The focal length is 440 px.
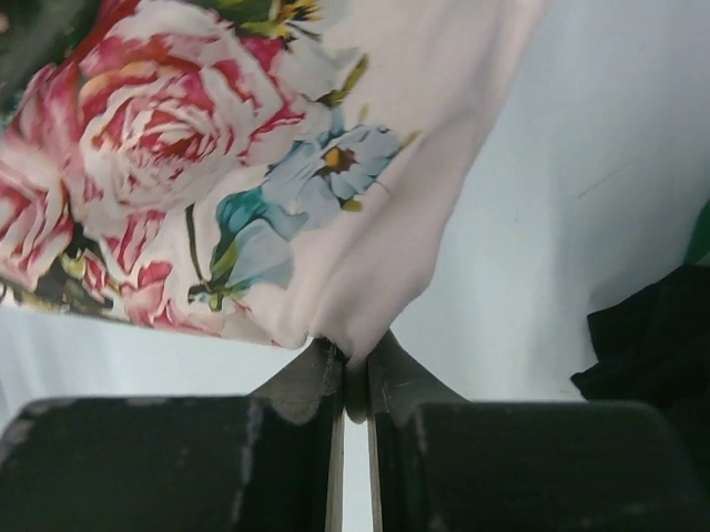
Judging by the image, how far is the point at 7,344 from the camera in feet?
1.708

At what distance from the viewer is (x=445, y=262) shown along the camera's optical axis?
0.982 ft

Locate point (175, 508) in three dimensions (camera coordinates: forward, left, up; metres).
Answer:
(0.029, 0.013, -0.016)

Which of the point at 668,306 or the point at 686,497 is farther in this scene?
the point at 668,306

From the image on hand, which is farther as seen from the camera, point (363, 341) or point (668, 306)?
point (668, 306)

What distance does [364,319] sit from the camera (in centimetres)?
11.2

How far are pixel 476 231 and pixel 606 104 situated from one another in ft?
0.334

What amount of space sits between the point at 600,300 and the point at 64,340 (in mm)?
525

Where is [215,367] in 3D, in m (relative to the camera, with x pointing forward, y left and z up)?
(0.403, 0.135, -0.091)

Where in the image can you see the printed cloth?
(267, 188)

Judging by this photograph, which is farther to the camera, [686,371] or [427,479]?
[686,371]

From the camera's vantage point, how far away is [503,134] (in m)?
0.265

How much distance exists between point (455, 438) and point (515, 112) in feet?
0.870

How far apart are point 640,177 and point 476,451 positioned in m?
0.270

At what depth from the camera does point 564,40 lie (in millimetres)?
240

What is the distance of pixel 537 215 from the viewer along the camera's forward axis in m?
0.270

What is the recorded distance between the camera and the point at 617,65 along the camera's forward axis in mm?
235

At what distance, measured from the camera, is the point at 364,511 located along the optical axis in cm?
38.1
